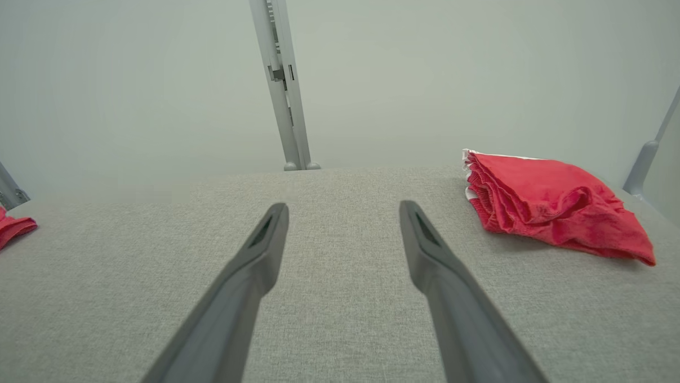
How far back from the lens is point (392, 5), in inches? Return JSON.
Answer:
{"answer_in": 22.9}
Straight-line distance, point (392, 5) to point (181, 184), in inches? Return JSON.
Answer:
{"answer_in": 21.8}
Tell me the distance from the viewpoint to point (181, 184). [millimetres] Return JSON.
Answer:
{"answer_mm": 481}
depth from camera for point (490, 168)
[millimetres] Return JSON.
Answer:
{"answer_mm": 310}
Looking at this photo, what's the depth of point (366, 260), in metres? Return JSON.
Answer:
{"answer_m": 0.280}
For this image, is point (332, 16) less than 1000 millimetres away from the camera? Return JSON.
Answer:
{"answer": true}
